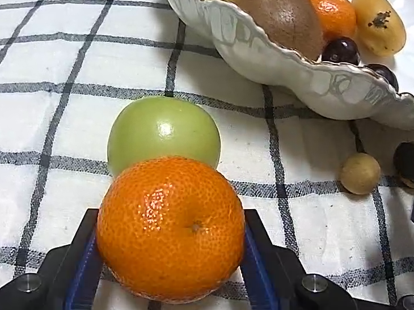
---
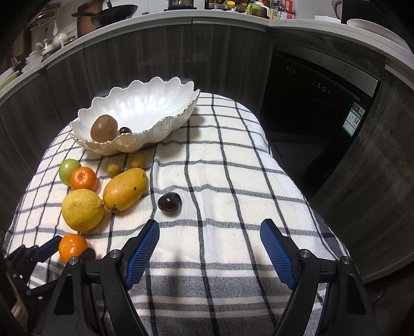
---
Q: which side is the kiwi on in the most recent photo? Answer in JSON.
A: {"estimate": "left"}
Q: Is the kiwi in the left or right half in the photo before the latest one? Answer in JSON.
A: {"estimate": "right"}
